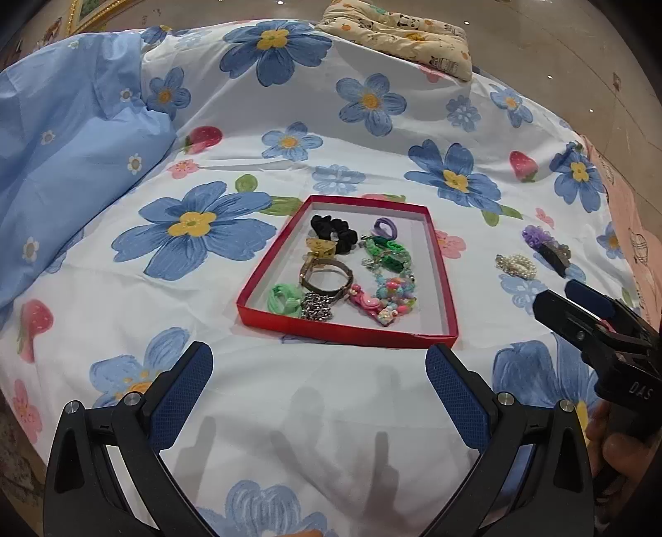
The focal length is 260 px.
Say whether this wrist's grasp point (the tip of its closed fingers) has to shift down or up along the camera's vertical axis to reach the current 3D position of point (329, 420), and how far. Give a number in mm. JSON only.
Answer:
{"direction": "down", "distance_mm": 60}

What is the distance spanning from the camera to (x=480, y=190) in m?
0.549

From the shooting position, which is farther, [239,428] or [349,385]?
[349,385]

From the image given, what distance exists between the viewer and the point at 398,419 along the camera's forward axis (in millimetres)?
146

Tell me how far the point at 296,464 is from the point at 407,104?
28.33 inches

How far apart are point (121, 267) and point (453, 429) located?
16.71 inches

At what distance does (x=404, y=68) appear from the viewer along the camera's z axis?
1.540 feet

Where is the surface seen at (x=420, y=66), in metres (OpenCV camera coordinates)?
(0.264, -0.537, 0.464)

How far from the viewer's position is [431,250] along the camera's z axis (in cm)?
34.6

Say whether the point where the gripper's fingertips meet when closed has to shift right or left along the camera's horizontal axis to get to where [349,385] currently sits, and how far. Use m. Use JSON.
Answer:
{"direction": "right", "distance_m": 0.021}

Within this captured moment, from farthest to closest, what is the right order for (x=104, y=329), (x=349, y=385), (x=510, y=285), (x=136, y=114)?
1. (x=136, y=114)
2. (x=510, y=285)
3. (x=104, y=329)
4. (x=349, y=385)

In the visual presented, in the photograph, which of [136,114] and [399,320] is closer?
[399,320]

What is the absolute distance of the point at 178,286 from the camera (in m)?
0.270

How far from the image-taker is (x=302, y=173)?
0.525 meters

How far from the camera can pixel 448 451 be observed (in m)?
0.129

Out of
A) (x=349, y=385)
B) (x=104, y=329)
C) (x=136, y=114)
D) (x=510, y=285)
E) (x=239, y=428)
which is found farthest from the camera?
(x=136, y=114)

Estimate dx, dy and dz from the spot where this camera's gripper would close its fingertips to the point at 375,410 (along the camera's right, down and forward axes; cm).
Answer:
(3.8, 5.8, 2.0)

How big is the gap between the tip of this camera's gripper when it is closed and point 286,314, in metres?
0.127

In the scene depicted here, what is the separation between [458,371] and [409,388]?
3.73 inches

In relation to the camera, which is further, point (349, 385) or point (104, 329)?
point (104, 329)

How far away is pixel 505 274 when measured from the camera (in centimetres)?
32.0

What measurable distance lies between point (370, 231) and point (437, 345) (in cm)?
30.3

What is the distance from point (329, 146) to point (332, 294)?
0.435 metres

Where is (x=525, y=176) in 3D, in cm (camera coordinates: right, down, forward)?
(62.7, -29.2, 54.7)

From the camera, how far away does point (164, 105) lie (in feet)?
1.696

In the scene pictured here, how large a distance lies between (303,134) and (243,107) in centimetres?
17.5

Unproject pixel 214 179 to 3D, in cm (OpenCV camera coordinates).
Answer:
(-22.5, -20.1, 49.4)
